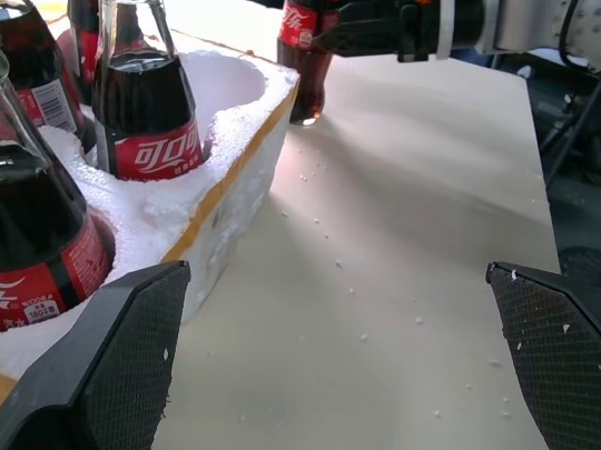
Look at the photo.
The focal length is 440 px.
**Question:** Compare the depth of the spot at (471, 146) and the spot at (530, 351); which is closer to the camera? Answer in a sentence.
**Answer:** In the comparison between the spot at (471, 146) and the spot at (530, 351), the closer to the camera is the spot at (530, 351).

**Question:** Looking at this photo, what's the depth of the spot at (160, 299)? Measure in cm. Round it. Answer in a sentence.
**Answer:** The camera sees the spot at (160, 299) at a depth of 8 cm.

**Question:** What's the as-the-crow-flies distance from the spot at (233, 247) to the spot at (530, 351)? Measure in cm. Round it. Answer in a sentence.
**Answer:** The actual distance between the spot at (233, 247) and the spot at (530, 351) is close to 23 cm.

**Question:** Report the depth value at the spot at (273, 248). Measure in cm. Round it. Answer in a sentence.
**Answer:** The spot at (273, 248) has a depth from the camera of 31 cm.

**Question:** Is the spot at (302, 117) at a shallower depth than the spot at (284, 210)? Reply YES or NO.
**Answer:** NO

**Question:** Please compute the straight-line distance between the spot at (273, 248) and the spot at (302, 117). Measure in cm. Round it. Answer in a sentence.
**Answer:** Measured in 3D, the distance from the spot at (273, 248) to the spot at (302, 117) is 17 cm.

**Question:** Give me the depth of the spot at (233, 247). Measure in cm. Round it. Answer in a sentence.
**Answer:** The spot at (233, 247) has a depth from the camera of 29 cm.

**Question:** How long would a straight line from the spot at (284, 210) to the spot at (471, 146) be? Measure in cm. Round it. Answer in a sentence.
**Answer:** The distance from the spot at (284, 210) to the spot at (471, 146) is 24 cm.

